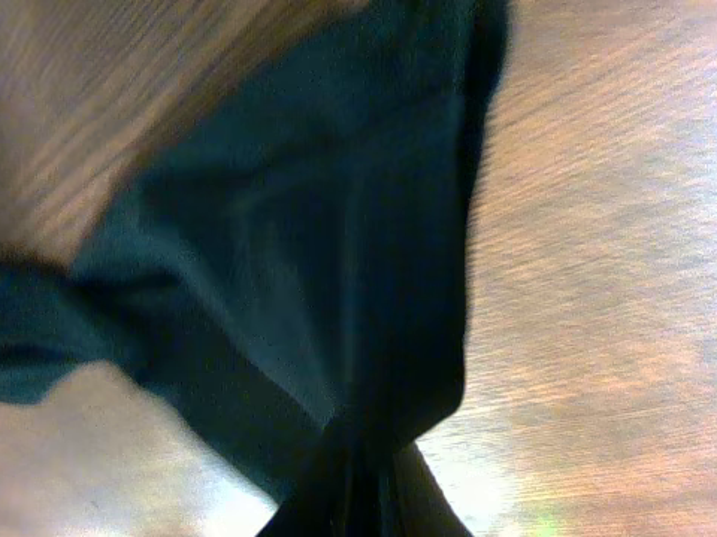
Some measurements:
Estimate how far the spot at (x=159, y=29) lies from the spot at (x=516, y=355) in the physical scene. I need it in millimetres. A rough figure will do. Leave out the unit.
192
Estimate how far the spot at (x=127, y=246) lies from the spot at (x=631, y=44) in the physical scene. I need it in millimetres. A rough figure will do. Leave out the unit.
237
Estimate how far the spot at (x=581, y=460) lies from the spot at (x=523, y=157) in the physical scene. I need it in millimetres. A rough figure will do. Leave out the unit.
138
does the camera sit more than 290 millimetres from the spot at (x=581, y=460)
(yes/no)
No.
